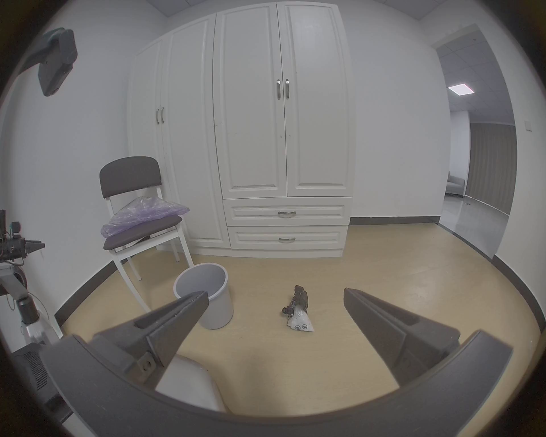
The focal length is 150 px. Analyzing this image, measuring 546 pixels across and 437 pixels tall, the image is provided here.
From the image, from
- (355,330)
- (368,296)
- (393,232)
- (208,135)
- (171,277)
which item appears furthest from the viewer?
(393,232)

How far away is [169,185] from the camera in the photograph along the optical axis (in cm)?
87.8

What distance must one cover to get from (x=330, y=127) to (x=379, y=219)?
1253mm

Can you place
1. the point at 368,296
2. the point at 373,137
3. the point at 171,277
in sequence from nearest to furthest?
the point at 368,296 < the point at 171,277 < the point at 373,137

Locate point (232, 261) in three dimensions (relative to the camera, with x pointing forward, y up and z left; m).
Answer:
(1.019, -0.304, 0.295)

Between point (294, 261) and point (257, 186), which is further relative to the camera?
point (294, 261)

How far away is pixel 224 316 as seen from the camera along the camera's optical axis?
1.774 feet

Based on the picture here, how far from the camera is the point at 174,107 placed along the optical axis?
2.218 feet

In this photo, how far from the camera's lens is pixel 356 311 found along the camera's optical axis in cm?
7.3

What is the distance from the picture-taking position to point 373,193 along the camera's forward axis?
4.389 feet

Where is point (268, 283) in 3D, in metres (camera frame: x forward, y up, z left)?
(0.818, -0.373, 0.032)

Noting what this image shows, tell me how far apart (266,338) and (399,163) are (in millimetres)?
1826

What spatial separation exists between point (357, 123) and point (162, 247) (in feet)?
6.93

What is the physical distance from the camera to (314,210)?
86.8 centimetres

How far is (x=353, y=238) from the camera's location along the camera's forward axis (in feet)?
4.04

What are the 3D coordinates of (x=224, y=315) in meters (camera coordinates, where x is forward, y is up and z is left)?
(0.542, -0.412, 0.207)

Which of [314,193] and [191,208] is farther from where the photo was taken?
[191,208]

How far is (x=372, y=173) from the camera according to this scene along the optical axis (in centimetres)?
126.2

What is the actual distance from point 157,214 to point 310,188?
82.6 centimetres

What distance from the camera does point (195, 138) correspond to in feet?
2.48

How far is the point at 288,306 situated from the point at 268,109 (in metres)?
0.97

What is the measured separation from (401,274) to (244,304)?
99.7 centimetres

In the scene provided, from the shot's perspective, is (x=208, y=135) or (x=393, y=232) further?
(x=393, y=232)
